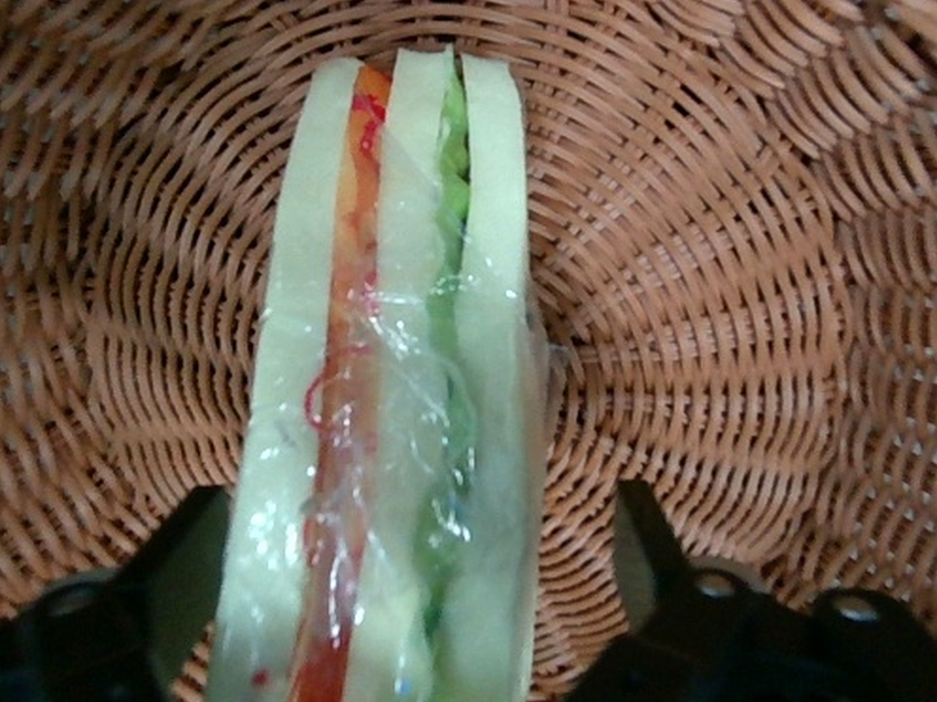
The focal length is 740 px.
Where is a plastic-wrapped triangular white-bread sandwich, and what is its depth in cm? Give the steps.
Position in the image: (393, 453)
Edge pixels: (254, 376), (543, 400)
Size in the image = √((543 - 254)² + (400 - 376)²) = 290 px
True size ≈ 5.1 cm
Depth = focal length · true size / size in the image = 740 · 5.1 / 290 = 13.0 cm
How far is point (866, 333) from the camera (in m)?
0.190
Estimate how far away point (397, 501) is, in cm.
11.5
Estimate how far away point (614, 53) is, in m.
0.179
